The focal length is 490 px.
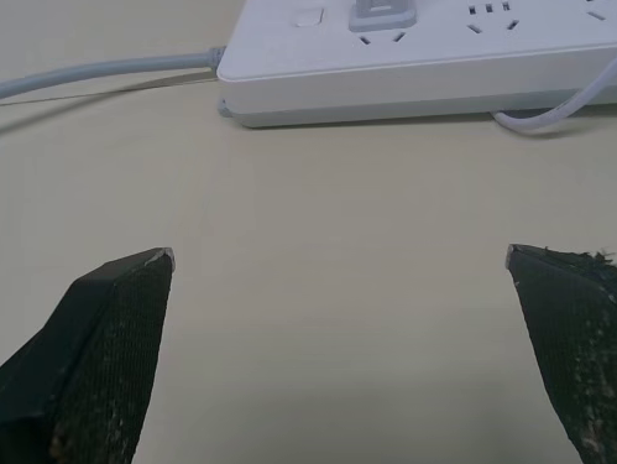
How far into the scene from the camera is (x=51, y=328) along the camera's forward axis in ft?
0.216

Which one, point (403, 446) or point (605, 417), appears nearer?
point (605, 417)

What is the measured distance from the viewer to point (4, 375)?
6.0 cm

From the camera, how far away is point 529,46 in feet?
0.594

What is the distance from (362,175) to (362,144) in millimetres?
19

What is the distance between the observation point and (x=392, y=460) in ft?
0.332

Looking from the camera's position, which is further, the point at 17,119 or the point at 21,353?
the point at 17,119

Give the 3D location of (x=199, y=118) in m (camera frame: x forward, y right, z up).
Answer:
(0.239, -0.054, 0.056)

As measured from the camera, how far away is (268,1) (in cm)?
23.9

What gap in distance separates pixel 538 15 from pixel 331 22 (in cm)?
8.5

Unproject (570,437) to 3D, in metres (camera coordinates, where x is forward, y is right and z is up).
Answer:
(0.080, 0.043, -0.033)

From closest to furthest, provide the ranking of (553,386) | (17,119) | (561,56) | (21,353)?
(21,353) → (553,386) → (561,56) → (17,119)

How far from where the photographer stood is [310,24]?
21.6 cm

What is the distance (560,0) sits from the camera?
0.196 meters

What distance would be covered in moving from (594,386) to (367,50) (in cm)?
15.8

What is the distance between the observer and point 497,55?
0.183 metres

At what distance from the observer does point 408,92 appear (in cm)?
19.9

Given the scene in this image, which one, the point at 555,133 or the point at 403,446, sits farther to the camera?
the point at 555,133

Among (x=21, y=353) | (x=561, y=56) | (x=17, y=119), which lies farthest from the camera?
(x=17, y=119)

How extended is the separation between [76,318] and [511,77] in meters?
0.179

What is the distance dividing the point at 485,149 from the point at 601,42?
5.5 cm

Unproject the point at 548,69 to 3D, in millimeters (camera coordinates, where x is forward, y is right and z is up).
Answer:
(184, 91, 62)
